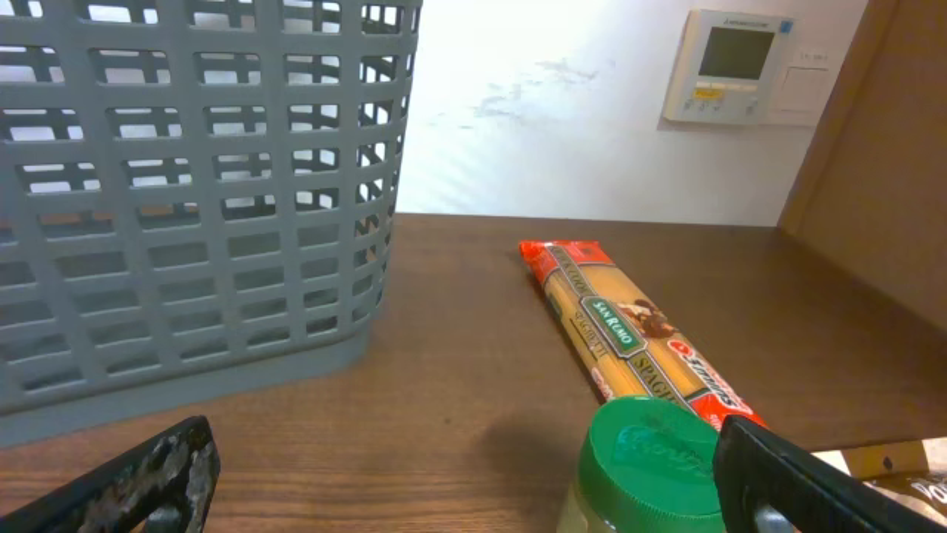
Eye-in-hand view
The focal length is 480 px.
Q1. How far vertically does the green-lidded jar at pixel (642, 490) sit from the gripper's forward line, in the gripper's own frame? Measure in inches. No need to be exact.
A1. Down 4in.

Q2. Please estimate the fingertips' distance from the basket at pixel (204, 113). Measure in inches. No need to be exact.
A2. 8in.

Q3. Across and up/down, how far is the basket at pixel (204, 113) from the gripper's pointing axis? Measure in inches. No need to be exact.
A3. Left 5in, then up 2in.

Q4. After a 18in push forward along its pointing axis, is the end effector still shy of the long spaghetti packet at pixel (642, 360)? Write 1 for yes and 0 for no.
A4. 0

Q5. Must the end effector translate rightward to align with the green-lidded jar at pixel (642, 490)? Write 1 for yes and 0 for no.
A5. 1

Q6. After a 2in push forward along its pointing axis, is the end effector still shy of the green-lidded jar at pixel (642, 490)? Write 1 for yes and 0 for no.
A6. 1

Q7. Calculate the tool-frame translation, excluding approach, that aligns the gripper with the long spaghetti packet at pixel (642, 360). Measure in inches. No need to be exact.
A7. Right 5in, then down 5in.

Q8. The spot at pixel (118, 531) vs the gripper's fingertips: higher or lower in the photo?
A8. Lower.

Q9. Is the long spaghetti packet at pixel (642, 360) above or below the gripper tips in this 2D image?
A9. Above.

